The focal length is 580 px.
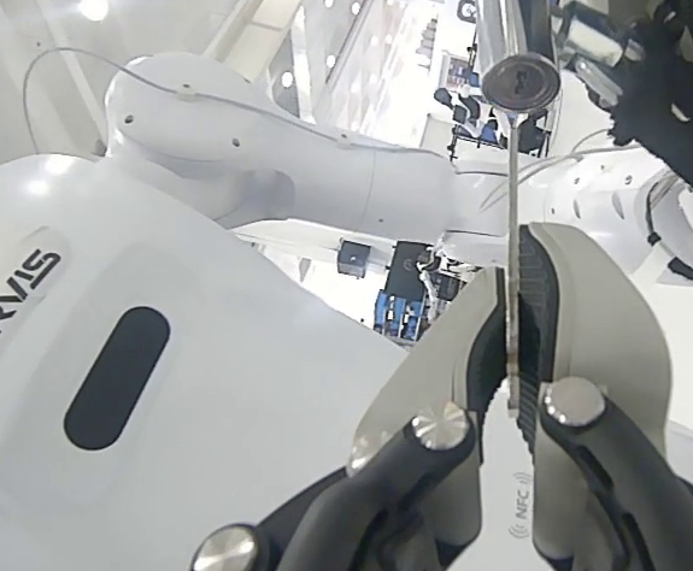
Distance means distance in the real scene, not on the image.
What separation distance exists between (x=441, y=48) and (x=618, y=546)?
18.857ft

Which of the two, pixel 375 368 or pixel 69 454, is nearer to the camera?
pixel 69 454

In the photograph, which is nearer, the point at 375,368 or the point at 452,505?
the point at 452,505

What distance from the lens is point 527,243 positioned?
117mm

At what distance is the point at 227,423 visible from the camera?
1.043 ft

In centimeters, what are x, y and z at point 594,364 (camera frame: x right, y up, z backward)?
(4.2, -1.4, -9.3)

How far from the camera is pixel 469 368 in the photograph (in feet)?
0.325

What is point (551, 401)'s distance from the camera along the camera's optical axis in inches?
3.27

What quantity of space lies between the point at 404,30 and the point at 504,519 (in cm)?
571.5

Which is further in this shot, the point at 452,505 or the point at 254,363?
the point at 254,363

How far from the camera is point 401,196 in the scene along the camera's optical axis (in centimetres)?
47.5

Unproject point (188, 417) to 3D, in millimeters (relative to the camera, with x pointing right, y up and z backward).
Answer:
(-76, -65, -309)

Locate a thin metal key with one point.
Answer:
[510,223]

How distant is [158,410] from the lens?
0.995ft

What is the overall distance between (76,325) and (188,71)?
0.251 m

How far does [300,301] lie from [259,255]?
4.0 centimetres

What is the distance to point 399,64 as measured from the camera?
17.964 ft

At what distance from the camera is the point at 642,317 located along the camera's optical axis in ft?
0.311
